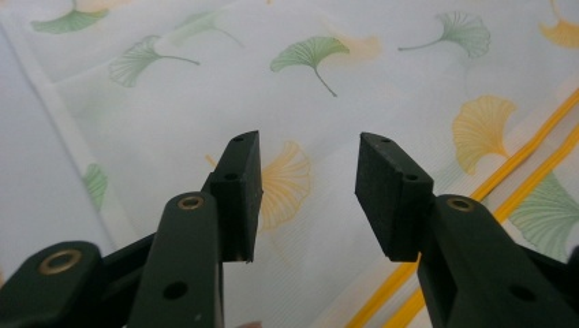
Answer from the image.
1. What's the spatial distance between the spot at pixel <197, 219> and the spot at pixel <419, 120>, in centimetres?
Estimated: 15.2 centimetres.
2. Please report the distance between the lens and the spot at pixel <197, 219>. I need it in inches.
Around 2.7 inches.
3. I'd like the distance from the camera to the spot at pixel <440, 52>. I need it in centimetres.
Looks like 20.9 centimetres.
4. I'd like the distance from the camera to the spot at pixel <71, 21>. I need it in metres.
Roughly 0.228 metres.
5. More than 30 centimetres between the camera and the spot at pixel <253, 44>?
no
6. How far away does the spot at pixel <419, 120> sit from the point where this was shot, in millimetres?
It's roughly 178 millimetres from the lens.
